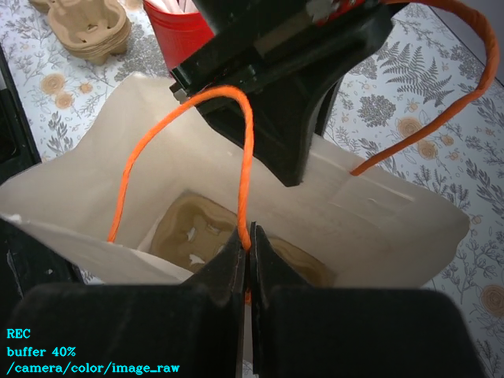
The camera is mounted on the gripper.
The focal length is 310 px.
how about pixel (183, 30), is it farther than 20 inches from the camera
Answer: No
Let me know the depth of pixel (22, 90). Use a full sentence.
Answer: The distance between the lens and pixel (22, 90) is 19.5 inches.
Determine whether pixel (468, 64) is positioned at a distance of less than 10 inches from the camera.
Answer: No
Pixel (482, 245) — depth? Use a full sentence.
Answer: From the lens, pixel (482, 245) is about 16.7 inches away.
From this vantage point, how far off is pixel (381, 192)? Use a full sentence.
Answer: The distance between the lens and pixel (381, 192) is 8.2 inches.
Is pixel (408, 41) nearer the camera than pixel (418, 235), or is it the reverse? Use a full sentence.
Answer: The nearer to the camera, of pixel (408, 41) and pixel (418, 235), is pixel (418, 235).
